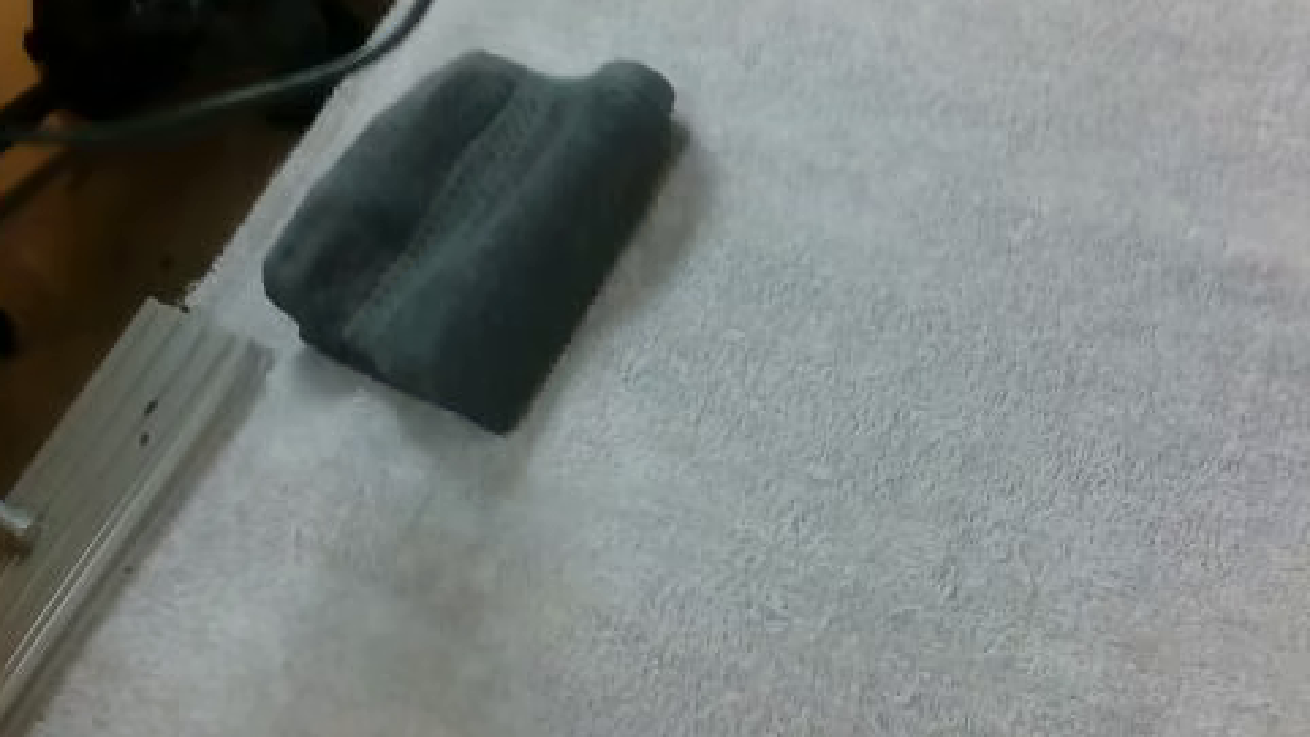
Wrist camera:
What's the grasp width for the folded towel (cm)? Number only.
11.4
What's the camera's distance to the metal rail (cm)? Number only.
68.8
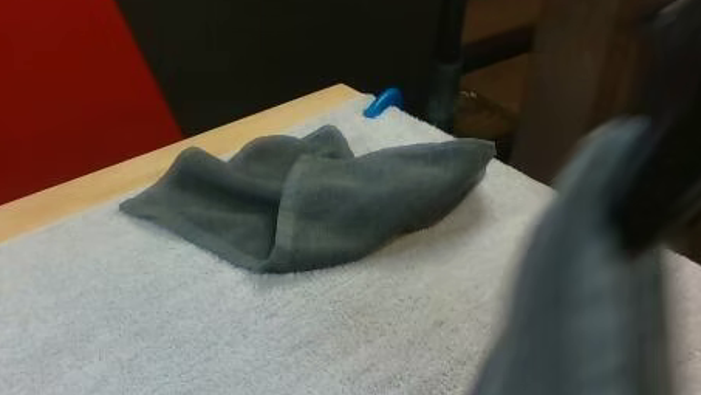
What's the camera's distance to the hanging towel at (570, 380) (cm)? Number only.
29.9
